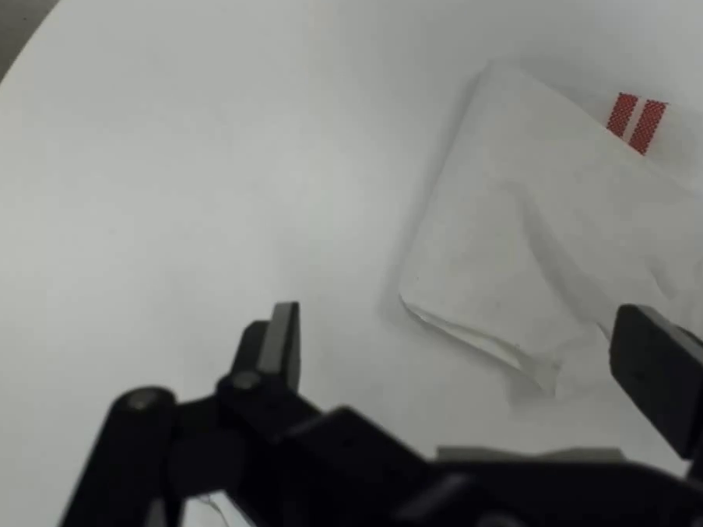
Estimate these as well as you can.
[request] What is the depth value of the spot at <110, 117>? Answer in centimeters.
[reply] 38.3 cm
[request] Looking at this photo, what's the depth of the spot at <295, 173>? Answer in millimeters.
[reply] 367 mm
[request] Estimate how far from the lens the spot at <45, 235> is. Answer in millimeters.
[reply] 406 mm
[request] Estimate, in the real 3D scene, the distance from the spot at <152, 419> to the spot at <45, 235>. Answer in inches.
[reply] 14.2 in
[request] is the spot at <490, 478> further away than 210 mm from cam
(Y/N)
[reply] N
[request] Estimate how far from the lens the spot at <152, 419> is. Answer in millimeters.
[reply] 99 mm
